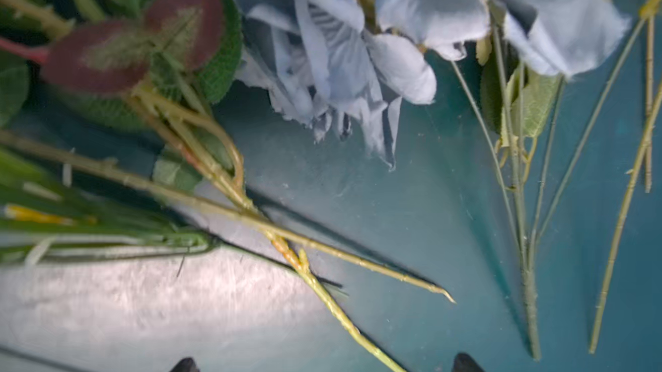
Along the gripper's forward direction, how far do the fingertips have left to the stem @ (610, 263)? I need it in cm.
16.1 cm.

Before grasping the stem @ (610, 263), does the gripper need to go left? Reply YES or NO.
NO.

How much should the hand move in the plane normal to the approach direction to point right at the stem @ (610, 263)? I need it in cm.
24.5 cm right, 11.0 cm down.

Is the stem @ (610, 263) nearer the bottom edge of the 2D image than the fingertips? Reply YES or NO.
NO.

